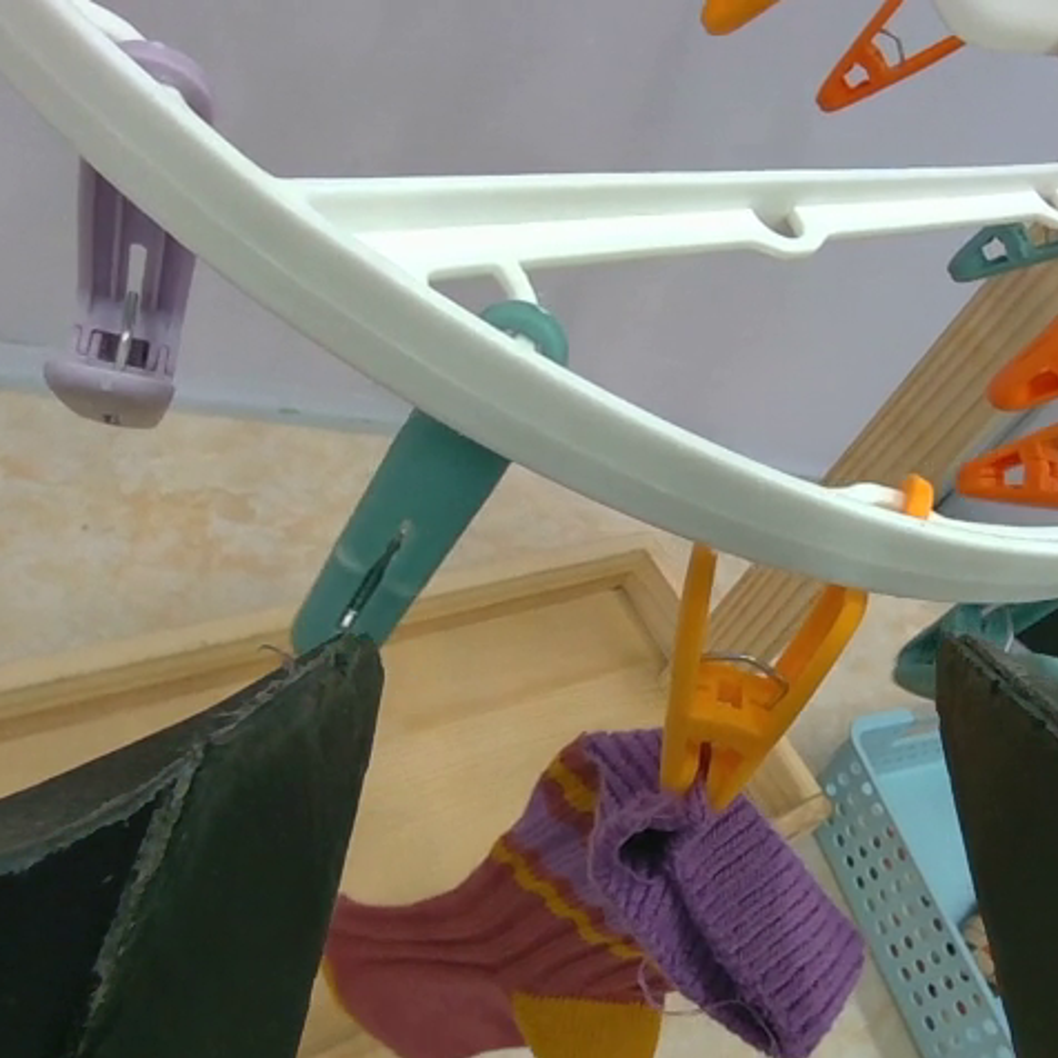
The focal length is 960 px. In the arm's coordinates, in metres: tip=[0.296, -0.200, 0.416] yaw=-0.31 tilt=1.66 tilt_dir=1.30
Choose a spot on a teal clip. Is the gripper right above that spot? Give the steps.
Teal clip: at (441, 472)
Where the gripper would land: (655, 658)
Error right in the picture: about -0.041 m
Error up in the picture: about 0.003 m
Picture right, in the arm's axes = (cos(yaw), sin(yaw)) = (cos(-0.31), sin(-0.31)) = (0.952, -0.305)
Picture up, in the arm's axes = (-sin(yaw), cos(yaw)) = (0.305, 0.952)
Move = error right * picture right + error up * picture up = -0.041 * (0.952, -0.305) + 0.003 * (0.305, 0.952) = (-0.038, 0.015) m
Goal = tip + move = (0.296, -0.200) + (-0.038, 0.015) = (0.258, -0.185) m
Distance to move = sqrt((-0.038)^2 + 0.015^2) = 0.041 m
Lined up (within 0.02 m)? 0.041 >= 0.02, so no
